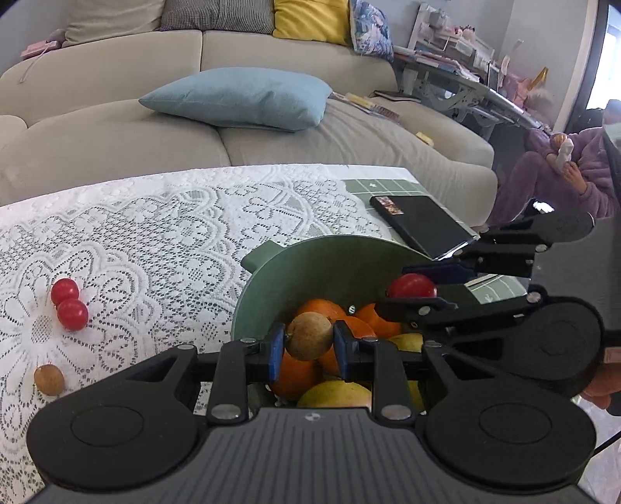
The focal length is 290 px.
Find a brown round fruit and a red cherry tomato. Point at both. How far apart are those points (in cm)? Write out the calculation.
Brown round fruit: at (309, 333), depth: about 14.0 cm
Red cherry tomato: at (72, 312), depth: about 18.6 cm
Offset in the image plane: about 21.0 cm
Depth offset = 18.6 - 14.0 = 4.6 cm
Total distance = sqrt(offset in the image plane^2 + depth offset^2) = sqrt(21.0^2 + 4.6^2) = 21.5 cm
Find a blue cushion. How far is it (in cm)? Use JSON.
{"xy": [233, 97], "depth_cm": 55.9}
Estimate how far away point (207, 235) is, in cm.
32.9
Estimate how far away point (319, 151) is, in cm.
61.4
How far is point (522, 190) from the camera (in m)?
1.070
